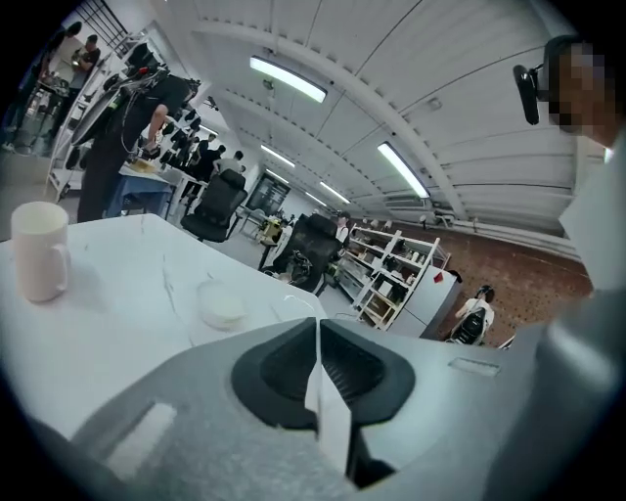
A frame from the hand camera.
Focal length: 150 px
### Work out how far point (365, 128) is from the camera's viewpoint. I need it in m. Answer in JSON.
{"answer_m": 2.08}

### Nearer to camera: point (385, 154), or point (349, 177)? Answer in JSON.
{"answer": "point (385, 154)"}

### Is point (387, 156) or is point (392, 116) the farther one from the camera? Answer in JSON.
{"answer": "point (387, 156)"}

